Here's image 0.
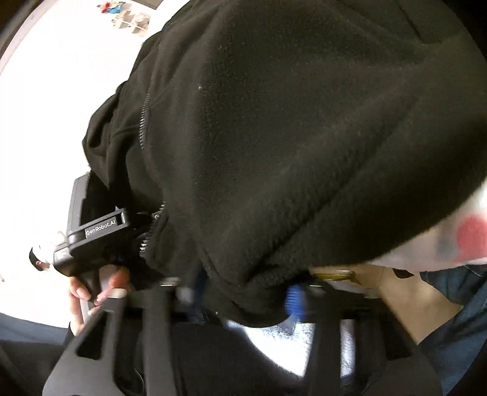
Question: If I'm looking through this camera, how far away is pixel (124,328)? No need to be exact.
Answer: 2 inches

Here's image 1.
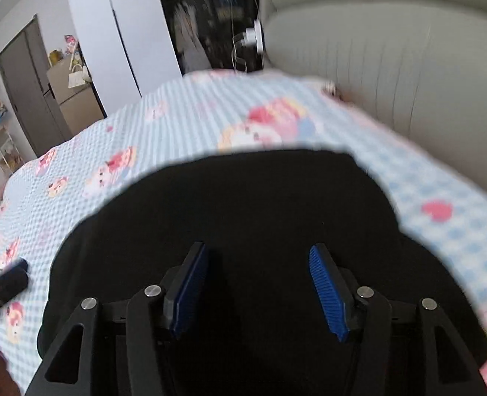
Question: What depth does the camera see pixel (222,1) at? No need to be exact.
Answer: 54 inches

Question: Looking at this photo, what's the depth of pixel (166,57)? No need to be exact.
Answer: 62 inches

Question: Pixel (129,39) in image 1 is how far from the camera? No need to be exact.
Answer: 55 inches

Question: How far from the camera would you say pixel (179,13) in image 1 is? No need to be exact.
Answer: 54 inches

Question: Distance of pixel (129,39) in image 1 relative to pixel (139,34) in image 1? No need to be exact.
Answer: 4 inches

